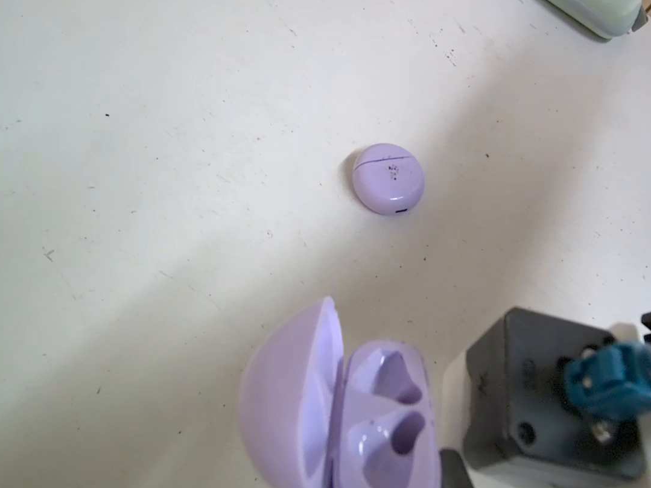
proximity winner pixel x=75, y=175 vs pixel x=102, y=437:
pixel x=102, y=437
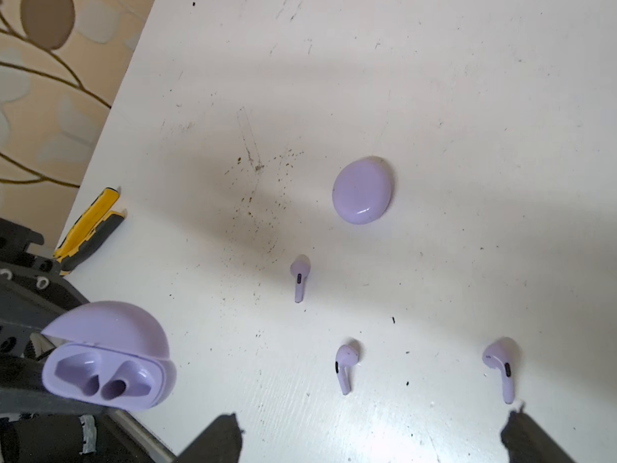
proximity winner pixel x=390, y=377 vs pixel x=306, y=168:
pixel x=390, y=377
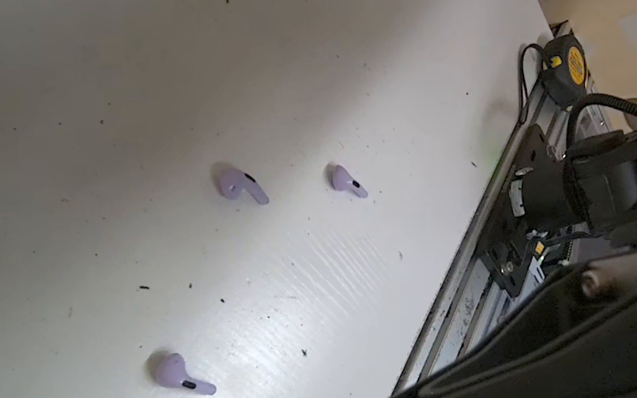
proximity winner pixel x=213, y=49 vs pixel x=484, y=282:
pixel x=213, y=49
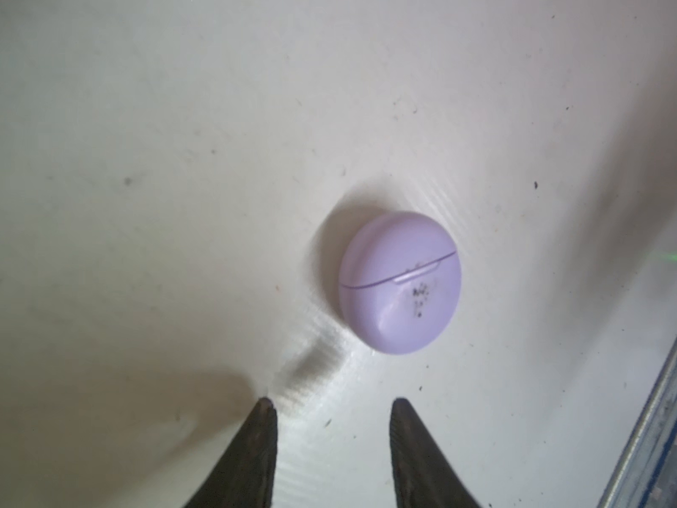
proximity winner pixel x=596, y=405 vs pixel x=235, y=201:
pixel x=235, y=201
